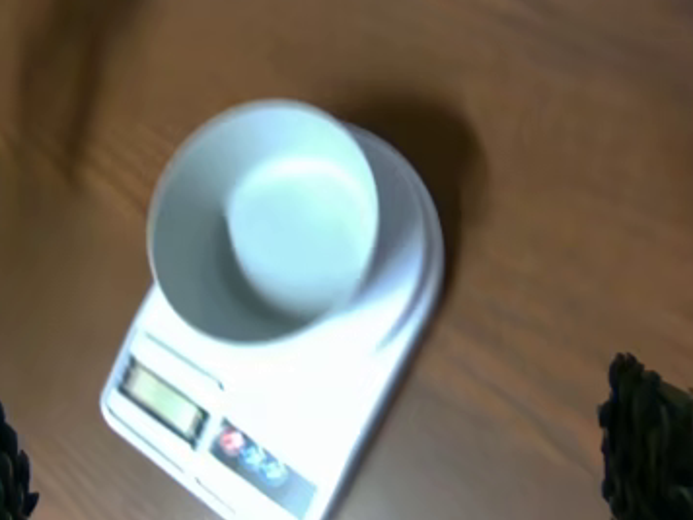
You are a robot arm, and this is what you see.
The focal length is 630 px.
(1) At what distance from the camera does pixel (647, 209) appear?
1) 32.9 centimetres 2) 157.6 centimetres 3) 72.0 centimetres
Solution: 1)
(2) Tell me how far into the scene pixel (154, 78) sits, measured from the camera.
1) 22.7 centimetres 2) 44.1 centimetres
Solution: 2)
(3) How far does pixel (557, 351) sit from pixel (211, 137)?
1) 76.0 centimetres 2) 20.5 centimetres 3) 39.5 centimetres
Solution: 2)
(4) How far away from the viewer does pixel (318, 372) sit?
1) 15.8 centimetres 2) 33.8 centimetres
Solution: 2)
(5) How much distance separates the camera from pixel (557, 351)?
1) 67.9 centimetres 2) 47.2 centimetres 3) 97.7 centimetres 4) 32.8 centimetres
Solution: 4)
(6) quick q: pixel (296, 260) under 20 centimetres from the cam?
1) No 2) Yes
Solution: 1)
